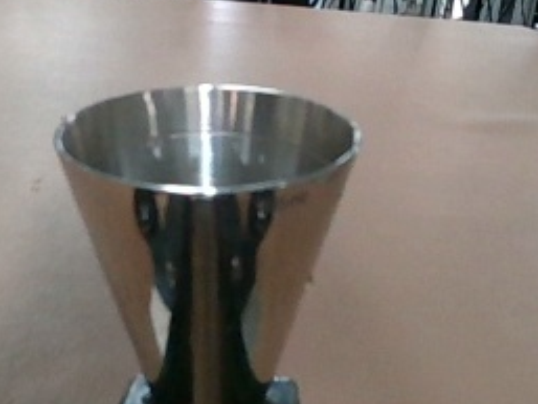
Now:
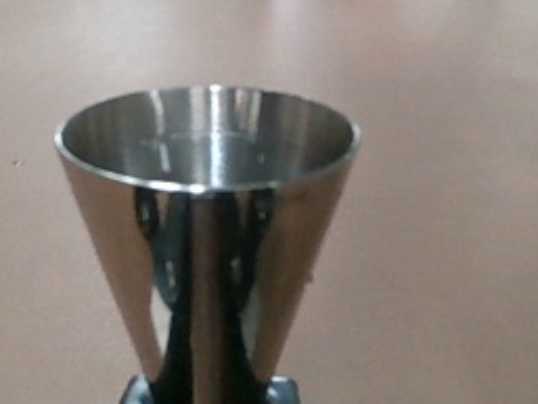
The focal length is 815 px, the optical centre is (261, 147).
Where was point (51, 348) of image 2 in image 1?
out of view
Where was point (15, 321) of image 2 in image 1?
out of view
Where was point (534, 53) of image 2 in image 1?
[453, 95]
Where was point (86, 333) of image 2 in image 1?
[24, 316]
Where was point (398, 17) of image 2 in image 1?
[329, 51]
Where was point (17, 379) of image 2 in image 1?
out of view
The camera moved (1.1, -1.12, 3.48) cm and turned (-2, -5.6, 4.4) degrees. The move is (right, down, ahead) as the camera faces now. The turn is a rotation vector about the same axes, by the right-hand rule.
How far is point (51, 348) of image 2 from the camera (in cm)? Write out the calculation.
Same point in image 1: out of view, so can't triangulate
Estimated depth ≈ 38.3 cm
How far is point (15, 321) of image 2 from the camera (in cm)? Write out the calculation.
Same point in image 1: out of view, so can't triangulate
Estimated depth ≈ 40.2 cm
